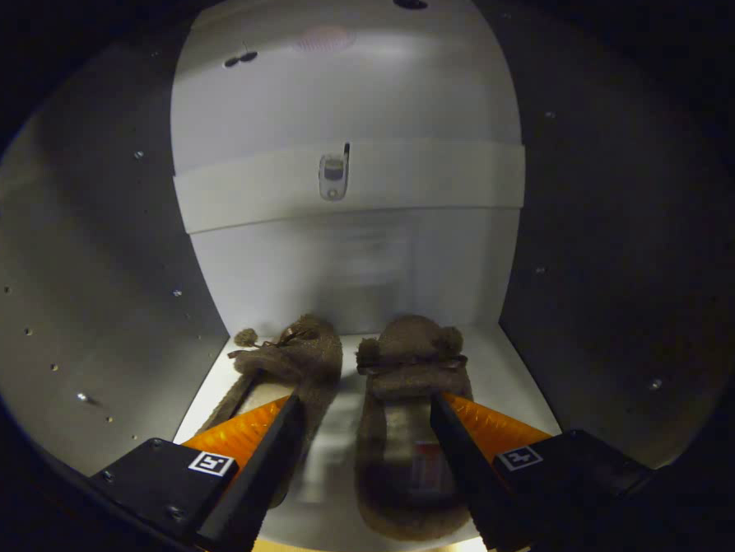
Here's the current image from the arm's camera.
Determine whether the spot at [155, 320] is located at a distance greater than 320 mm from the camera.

No.

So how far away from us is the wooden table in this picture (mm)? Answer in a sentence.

I'd need a view that shows the wooden table, and this one doesn't.

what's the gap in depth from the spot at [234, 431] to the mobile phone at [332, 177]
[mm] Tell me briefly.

122 mm farther.

